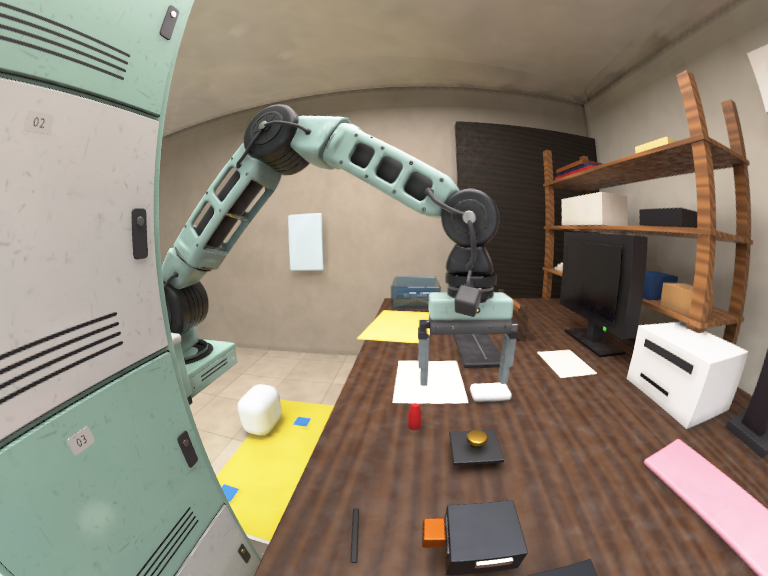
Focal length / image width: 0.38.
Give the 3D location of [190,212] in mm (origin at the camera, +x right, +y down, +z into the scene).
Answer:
(-2304, -899, 2915)

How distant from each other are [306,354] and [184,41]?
3.092 meters

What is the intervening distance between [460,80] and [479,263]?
109.27 inches

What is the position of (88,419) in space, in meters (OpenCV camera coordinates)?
(-0.296, 0.132, 0.167)

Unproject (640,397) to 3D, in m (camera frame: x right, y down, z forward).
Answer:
(0.896, 0.382, 0.704)

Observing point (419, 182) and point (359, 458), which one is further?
point (359, 458)

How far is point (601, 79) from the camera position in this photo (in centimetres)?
165.6

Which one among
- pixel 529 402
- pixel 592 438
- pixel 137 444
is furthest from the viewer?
pixel 529 402

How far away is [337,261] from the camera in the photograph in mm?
2841

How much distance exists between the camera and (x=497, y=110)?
2.394 metres

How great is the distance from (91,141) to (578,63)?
288.8 cm

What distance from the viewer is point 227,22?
45.98 inches

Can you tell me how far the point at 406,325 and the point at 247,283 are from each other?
212.0cm

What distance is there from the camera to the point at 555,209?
7.897 feet

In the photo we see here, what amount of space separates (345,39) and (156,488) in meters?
2.499

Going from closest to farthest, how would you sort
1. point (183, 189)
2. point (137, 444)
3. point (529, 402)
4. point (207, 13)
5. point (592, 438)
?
point (137, 444) < point (592, 438) < point (529, 402) < point (207, 13) < point (183, 189)

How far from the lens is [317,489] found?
0.521 meters

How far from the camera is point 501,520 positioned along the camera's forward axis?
351 mm

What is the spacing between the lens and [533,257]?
2517 millimetres

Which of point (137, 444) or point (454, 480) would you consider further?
point (454, 480)

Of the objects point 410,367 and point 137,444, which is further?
point 410,367

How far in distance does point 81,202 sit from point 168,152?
397.8 cm

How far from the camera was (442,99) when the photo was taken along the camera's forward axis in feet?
7.987
